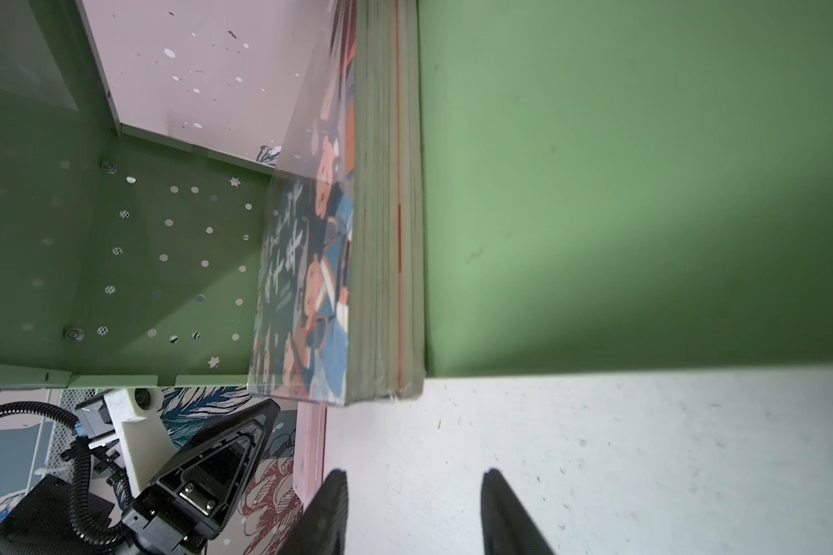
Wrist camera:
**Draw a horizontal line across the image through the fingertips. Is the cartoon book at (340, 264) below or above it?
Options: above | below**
above

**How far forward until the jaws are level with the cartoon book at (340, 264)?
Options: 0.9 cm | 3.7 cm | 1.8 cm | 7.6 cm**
3.7 cm

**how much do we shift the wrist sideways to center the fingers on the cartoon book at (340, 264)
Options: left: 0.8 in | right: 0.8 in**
left: 0.8 in

